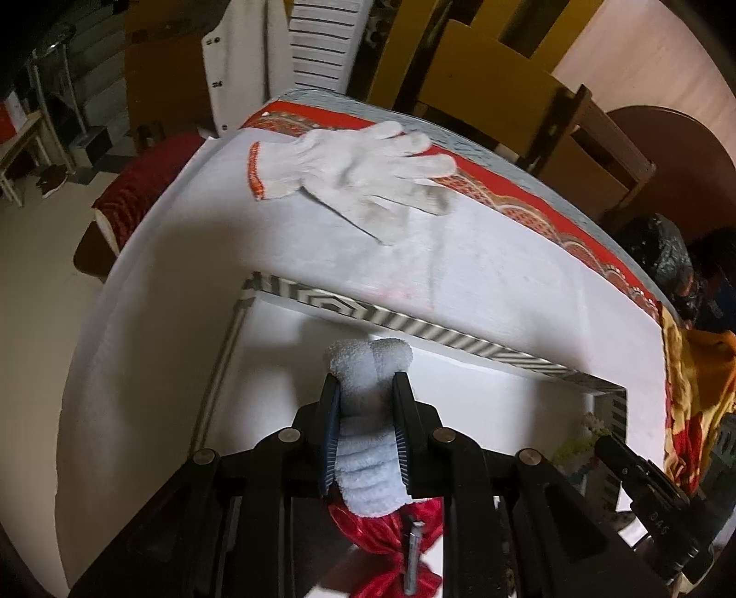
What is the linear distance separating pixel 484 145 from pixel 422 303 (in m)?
0.79

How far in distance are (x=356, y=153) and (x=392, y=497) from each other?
0.824ft

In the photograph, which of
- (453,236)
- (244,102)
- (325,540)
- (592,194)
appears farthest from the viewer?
(592,194)

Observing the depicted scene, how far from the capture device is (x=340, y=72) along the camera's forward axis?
0.60 meters

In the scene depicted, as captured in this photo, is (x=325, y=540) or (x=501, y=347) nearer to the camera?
(x=325, y=540)

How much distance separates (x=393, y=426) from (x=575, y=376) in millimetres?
167

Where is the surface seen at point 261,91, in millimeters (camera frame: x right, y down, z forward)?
(-257, -518, 490)

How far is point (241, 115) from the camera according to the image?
1.713 feet

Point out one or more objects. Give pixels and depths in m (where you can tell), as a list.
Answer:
- fluffy white scrunchie (368,456): 0.101 m
- red satin bow clip (391,548): 0.110 m
- striped-rim box (414,329): 0.156 m
- yellow-red cloth (695,391)
- white work glove (364,175): 0.217 m

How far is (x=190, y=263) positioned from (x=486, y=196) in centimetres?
28.4

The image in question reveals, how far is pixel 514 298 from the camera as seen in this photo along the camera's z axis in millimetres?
224

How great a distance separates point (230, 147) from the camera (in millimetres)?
207

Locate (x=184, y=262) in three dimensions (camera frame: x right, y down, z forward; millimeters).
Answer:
(-125, -31, 161)

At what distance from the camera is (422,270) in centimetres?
20.6

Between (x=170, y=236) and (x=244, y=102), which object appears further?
(x=244, y=102)

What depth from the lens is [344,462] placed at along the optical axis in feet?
0.33

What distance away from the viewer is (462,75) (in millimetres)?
496

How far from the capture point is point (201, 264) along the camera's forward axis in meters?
0.16
